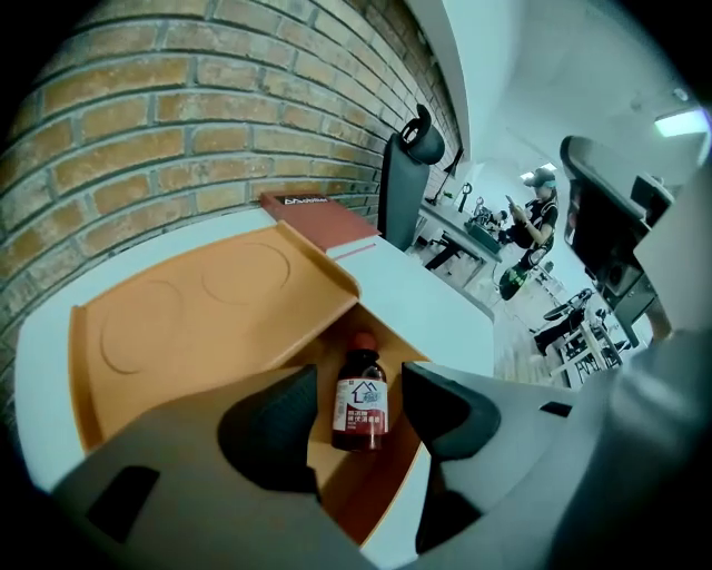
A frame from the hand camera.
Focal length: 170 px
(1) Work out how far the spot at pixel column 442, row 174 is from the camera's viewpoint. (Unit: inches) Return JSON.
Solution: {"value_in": 54.1}
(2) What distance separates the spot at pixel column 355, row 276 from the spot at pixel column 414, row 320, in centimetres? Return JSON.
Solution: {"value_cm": 12.2}
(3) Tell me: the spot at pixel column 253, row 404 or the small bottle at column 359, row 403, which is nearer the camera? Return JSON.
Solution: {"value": "spot at pixel column 253, row 404"}
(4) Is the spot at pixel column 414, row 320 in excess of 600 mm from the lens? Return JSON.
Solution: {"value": false}
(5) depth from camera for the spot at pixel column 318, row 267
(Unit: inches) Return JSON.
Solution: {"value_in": 6.4}
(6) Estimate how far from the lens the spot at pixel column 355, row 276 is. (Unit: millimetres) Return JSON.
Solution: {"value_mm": 285}
